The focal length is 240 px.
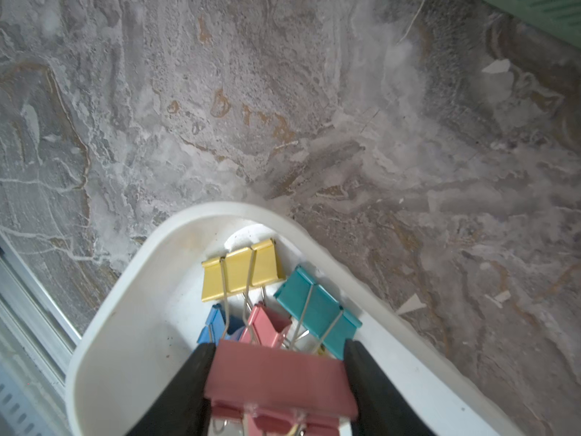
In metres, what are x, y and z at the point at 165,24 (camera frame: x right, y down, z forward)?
(-0.081, -0.116, 0.152)

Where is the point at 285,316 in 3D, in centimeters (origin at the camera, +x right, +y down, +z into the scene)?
(-0.4, 6.2, 16.5)

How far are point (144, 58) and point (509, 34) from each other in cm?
21.1

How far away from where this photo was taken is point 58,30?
0.163 metres

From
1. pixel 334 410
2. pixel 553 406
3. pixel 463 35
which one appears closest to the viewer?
pixel 334 410

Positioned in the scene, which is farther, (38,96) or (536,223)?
(38,96)

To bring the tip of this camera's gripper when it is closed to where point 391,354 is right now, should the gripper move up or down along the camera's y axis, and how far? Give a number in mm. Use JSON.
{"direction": "down", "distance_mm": 32}

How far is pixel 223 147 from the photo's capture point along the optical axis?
6.17 inches

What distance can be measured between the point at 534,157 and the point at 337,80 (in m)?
0.112

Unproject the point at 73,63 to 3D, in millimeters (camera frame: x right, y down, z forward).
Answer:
(-153, -102, 164)

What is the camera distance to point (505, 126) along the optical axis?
134mm

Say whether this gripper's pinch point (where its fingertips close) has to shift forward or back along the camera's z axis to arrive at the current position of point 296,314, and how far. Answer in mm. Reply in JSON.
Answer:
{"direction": "forward", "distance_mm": 49}

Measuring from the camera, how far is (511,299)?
14.6 cm

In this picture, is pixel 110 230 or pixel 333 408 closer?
pixel 333 408

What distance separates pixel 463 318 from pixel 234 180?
6.38 inches

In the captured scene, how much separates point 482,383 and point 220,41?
0.254 m

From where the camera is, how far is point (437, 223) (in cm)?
14.6

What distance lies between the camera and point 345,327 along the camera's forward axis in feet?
0.491

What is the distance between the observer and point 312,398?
0.070m

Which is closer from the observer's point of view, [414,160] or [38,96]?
[414,160]

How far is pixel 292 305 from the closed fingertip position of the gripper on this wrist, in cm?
5.0

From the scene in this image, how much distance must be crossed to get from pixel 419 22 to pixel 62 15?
232 millimetres

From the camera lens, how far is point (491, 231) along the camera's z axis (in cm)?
14.2

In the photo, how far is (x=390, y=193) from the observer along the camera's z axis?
0.147 m

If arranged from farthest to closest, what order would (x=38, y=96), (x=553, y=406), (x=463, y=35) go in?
1. (x=38, y=96)
2. (x=553, y=406)
3. (x=463, y=35)

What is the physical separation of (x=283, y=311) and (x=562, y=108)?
7.30 inches

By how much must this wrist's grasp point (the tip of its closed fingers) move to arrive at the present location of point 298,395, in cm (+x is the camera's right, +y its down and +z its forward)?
(0.5, -0.3, -2.6)
